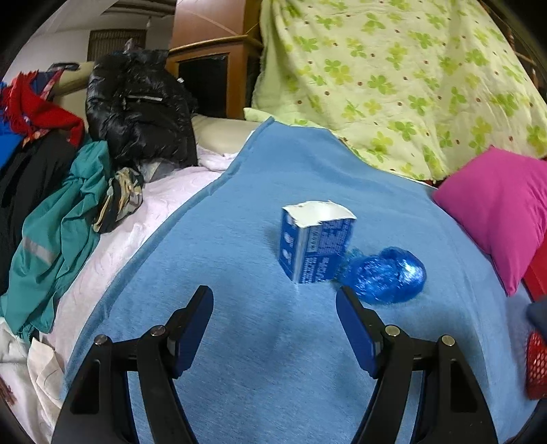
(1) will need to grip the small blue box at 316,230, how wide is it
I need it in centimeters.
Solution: 7.3
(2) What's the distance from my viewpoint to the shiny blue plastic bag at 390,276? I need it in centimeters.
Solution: 19.4
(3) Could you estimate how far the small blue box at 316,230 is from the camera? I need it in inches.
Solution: 7.7
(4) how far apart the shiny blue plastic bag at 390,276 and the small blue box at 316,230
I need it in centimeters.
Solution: 9.6
